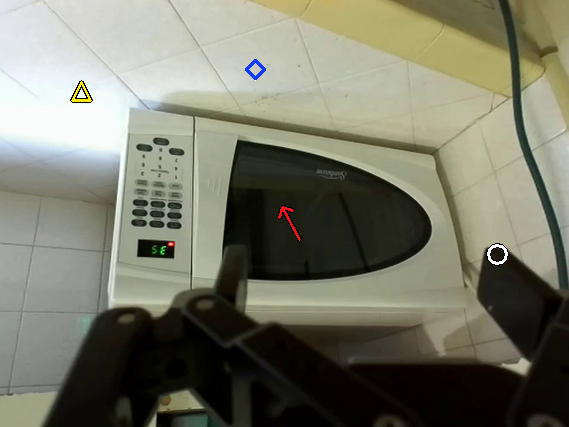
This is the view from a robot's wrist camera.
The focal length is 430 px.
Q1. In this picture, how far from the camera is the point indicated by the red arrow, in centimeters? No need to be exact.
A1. 54 centimeters

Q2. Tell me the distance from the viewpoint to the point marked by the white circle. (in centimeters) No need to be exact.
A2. 15 centimeters

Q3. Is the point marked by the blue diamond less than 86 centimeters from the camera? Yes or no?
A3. yes

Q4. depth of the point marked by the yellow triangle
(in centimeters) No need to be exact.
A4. 53 centimeters

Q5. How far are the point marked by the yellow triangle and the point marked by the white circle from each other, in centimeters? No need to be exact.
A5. 53 centimeters

